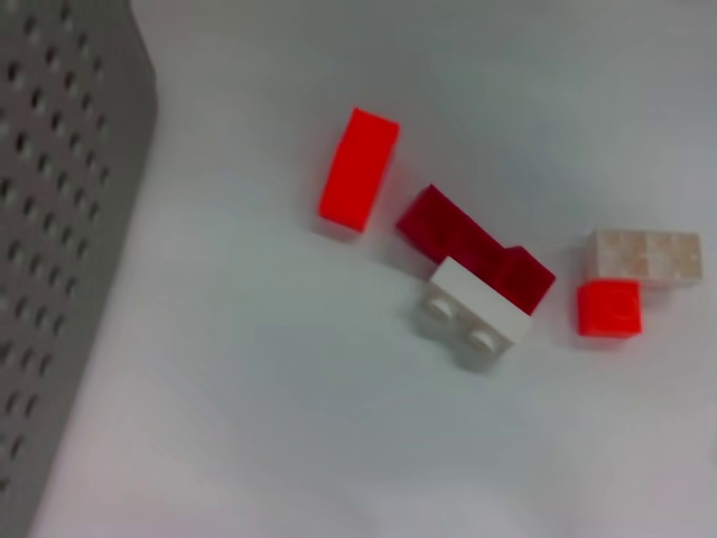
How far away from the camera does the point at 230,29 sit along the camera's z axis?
0.787 feet

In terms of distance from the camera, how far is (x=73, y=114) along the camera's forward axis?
161 mm

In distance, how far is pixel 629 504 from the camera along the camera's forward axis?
0.20 metres

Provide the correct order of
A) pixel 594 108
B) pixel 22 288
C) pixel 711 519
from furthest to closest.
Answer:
pixel 594 108
pixel 711 519
pixel 22 288

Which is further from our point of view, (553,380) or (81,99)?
(553,380)

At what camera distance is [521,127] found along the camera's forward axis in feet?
0.76

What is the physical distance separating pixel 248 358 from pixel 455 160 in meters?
0.09

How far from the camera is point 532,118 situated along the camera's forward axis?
9.16 inches

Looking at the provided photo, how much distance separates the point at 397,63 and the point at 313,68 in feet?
0.10

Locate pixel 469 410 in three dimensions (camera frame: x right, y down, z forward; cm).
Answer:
(3.6, 4.2, 20.9)

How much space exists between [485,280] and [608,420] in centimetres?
5.6

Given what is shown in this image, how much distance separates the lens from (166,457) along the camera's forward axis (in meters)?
0.20

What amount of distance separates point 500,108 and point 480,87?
0.033 ft

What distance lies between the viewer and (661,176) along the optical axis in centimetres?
22.8

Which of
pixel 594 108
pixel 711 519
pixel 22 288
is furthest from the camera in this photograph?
pixel 594 108

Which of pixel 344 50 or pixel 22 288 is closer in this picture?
pixel 22 288

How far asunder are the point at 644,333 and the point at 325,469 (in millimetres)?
108

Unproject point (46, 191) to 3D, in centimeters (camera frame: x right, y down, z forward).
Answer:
(-6.8, -1.8, 15.4)

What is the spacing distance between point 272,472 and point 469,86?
0.467 ft

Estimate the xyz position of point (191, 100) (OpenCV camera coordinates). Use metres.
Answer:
(-0.055, -0.059, 0.233)

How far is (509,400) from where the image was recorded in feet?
0.69

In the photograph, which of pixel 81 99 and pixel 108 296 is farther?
pixel 108 296

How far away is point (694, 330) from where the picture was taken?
216mm
